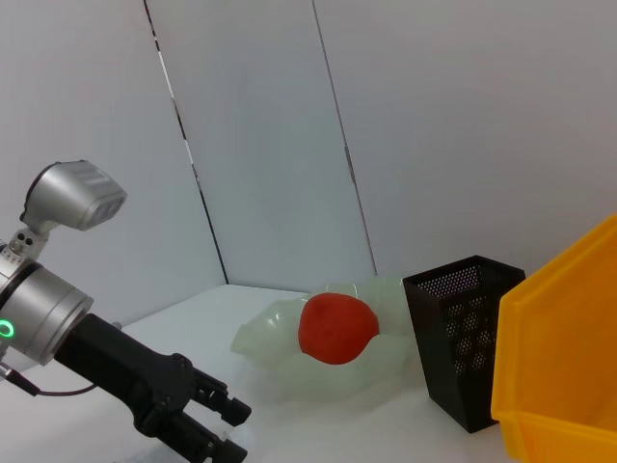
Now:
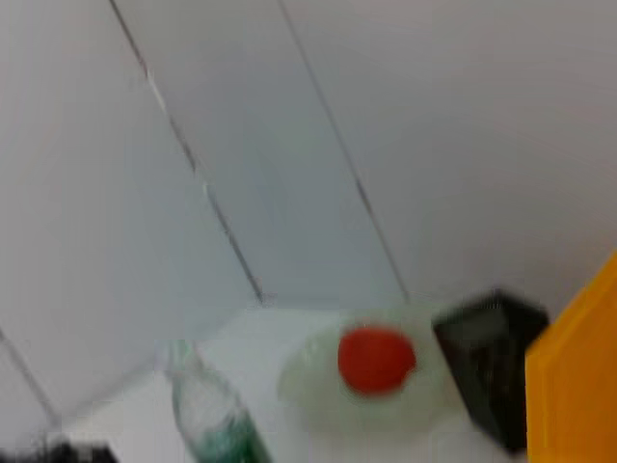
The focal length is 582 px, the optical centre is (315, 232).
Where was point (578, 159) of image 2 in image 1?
[574, 133]
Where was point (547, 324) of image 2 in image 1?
[524, 282]
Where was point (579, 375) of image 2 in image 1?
[553, 327]
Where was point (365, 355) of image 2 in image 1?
[329, 317]
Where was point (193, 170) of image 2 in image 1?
[179, 133]
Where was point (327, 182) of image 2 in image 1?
[314, 151]
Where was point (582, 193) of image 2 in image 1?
[573, 170]
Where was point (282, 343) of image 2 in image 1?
[244, 316]
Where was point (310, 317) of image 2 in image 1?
[276, 296]
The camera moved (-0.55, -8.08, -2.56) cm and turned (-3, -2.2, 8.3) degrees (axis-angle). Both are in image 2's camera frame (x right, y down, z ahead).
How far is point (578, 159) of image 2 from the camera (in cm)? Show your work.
Match in image 1: (574, 133)
Lens distortion: small
Without the rotation = (574, 133) rotated by (3, 2.2, -8.3) degrees = (585, 60)
Shift in y = 60 - 159 = -99 px
Pixels from centre = 60 - 232 = -172 px
Depth = (focal length * move down - pixels from centre * move ahead) / shift = (582 * (-8.08) - (-172) * (-2.56)) / (-99) = (-4702.56 - 440.32) / (-99) = -5142.88 / (-99) = 51.9 cm
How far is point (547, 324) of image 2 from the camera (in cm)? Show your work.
Match in image 1: (524, 282)
Lens distortion: small
Without the rotation = (524, 282) rotated by (3, 2.2, -8.3) degrees = (552, 219)
Shift in y = 219 - 324 = -105 px
Pixels from centre = 219 - 232 = -13 px
Depth = (focal length * move down - pixels from centre * move ahead) / shift = (582 * (-8.08) - (-13) * (-2.56)) / (-105) = (-4702.56 - 33.28) / (-105) = -4735.84 / (-105) = 45.1 cm
